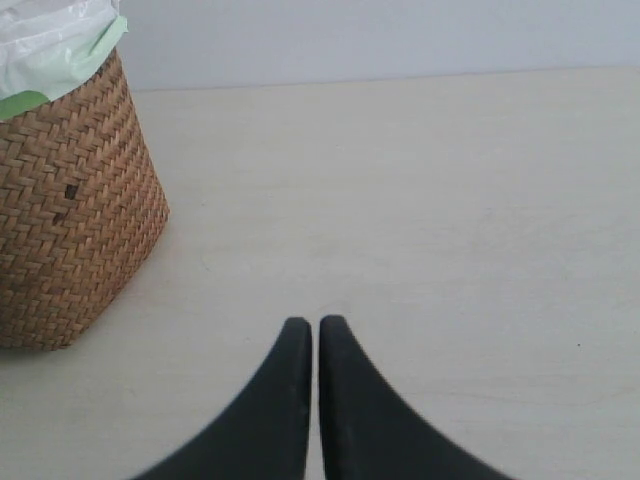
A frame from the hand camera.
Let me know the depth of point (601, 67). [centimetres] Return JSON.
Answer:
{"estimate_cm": 63.6}
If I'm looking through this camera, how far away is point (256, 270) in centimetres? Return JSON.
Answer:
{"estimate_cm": 38.4}
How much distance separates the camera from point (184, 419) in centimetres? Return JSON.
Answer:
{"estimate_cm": 29.0}
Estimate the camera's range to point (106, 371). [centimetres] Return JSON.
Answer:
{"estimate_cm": 32.0}
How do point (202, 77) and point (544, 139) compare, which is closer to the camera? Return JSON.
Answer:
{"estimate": "point (544, 139)"}
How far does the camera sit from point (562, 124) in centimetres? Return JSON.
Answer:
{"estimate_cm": 52.9}
